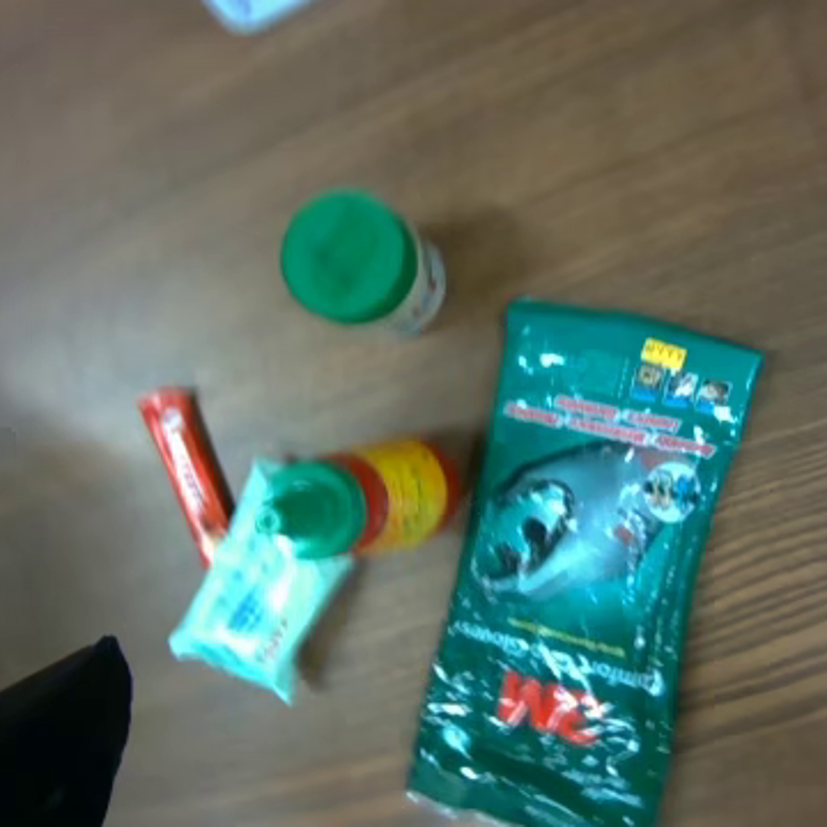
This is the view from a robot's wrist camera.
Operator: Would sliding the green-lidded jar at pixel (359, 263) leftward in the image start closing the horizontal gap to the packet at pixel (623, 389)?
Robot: No.
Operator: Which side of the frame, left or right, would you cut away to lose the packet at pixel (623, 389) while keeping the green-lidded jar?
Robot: Right.
